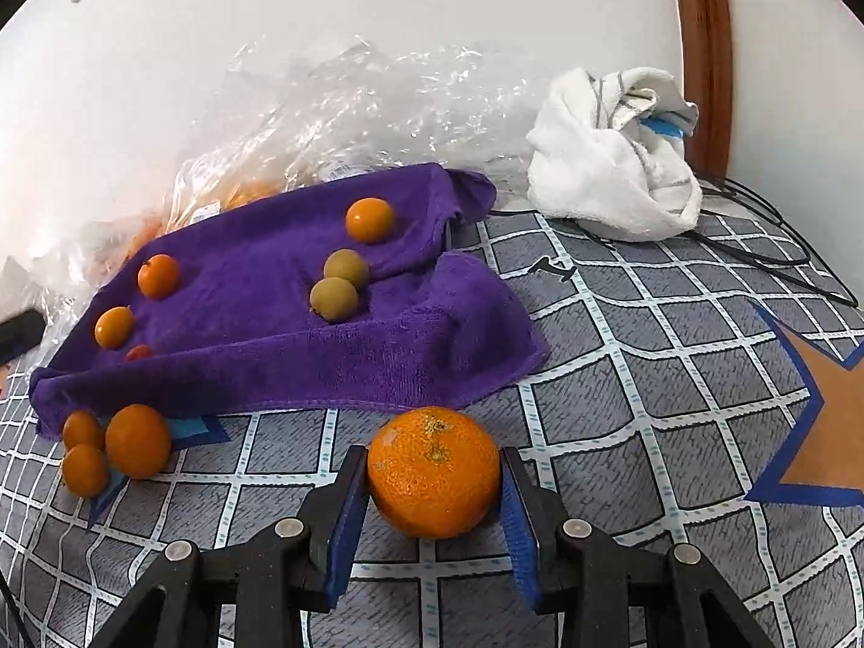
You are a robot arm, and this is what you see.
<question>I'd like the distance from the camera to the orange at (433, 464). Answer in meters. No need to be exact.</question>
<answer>Roughly 0.10 m.</answer>
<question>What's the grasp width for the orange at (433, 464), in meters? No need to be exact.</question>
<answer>Roughly 0.04 m.</answer>
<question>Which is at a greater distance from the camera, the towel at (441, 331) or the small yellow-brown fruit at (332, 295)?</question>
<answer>The small yellow-brown fruit.</answer>
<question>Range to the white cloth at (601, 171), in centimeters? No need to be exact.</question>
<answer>Roughly 19 cm.</answer>
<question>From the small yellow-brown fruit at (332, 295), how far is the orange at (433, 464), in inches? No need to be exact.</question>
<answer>Roughly 5 in.</answer>
